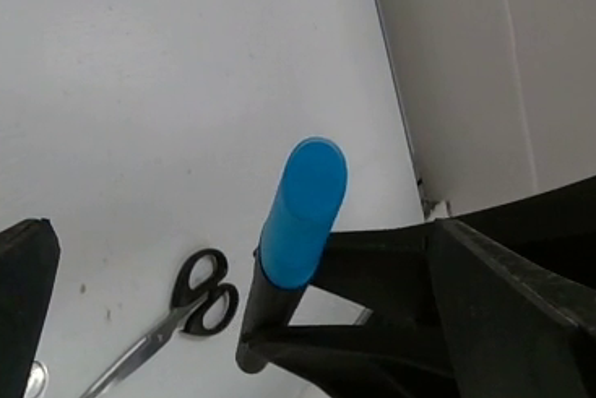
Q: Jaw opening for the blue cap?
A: Roughly 16 millimeters.
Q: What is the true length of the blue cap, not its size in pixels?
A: Looks like 39 millimeters.
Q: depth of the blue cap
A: That's 155 millimeters.
